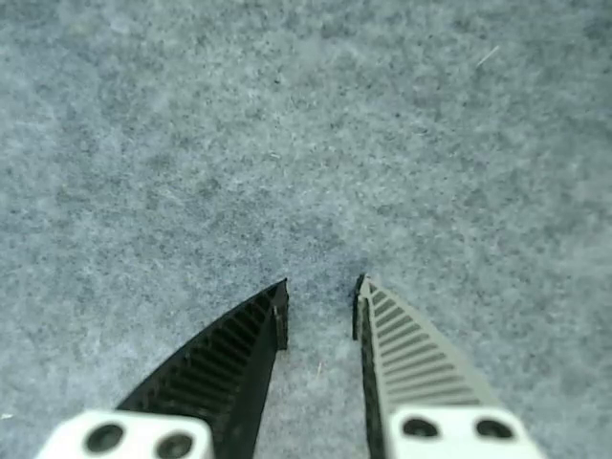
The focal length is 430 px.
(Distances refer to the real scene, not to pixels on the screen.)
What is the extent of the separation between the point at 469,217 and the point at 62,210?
0.382 ft

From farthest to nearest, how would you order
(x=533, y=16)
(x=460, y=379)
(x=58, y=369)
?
(x=58, y=369), (x=533, y=16), (x=460, y=379)

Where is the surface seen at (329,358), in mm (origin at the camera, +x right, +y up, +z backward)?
(7, -38, -126)

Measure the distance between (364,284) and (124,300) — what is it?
0.233 ft

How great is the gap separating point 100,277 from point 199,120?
55mm

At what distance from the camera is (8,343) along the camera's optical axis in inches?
5.22

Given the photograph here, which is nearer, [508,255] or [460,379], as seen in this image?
[460,379]

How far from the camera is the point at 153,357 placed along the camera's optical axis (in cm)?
13.0

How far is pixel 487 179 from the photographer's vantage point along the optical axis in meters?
0.117

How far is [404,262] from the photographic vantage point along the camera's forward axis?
121 mm

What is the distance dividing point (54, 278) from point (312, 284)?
7.7 cm

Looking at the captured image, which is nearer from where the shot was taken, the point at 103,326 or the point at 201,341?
the point at 201,341

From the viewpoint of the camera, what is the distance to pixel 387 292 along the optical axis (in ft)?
0.375

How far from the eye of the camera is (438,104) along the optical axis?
116mm

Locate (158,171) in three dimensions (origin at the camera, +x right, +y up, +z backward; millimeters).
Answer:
(-42, 16, -123)

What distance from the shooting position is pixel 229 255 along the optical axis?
12.5 centimetres

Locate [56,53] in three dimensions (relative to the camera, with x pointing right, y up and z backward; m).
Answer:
(-0.070, 0.049, -0.121)

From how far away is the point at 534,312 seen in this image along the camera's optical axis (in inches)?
4.74

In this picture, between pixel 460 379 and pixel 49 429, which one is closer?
pixel 460 379

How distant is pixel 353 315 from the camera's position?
12.3 centimetres

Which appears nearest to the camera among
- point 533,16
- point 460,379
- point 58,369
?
point 460,379

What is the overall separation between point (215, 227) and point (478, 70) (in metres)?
0.083

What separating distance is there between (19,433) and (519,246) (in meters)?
0.161
